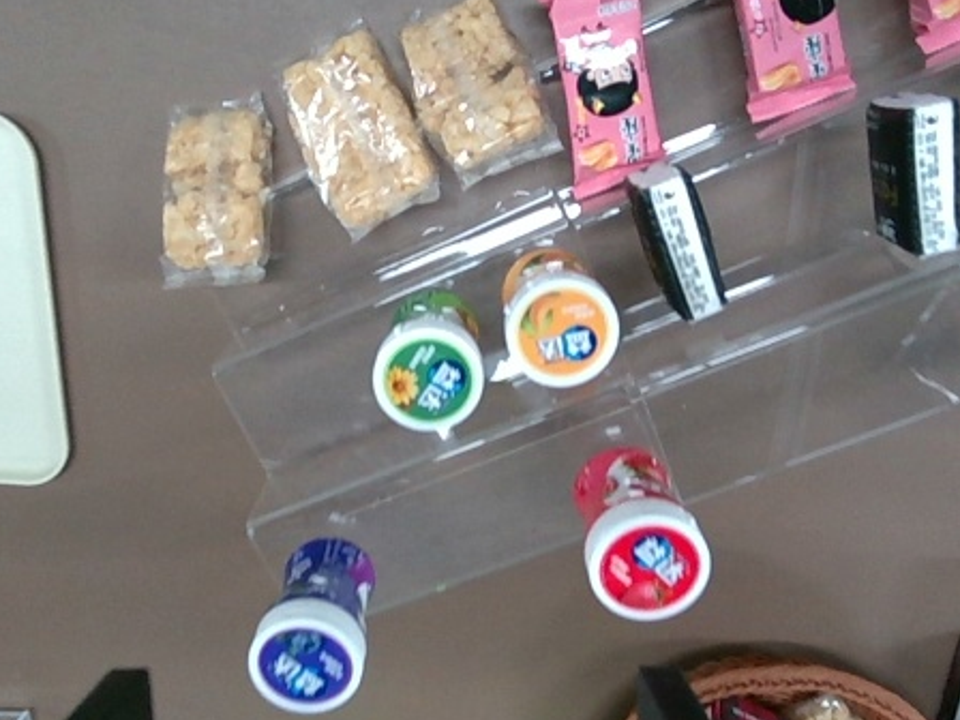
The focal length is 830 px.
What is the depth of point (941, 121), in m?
0.385
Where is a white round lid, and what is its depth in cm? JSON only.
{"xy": [429, 356], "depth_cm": 40.2}
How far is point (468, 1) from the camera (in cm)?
48.4
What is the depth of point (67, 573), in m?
0.647
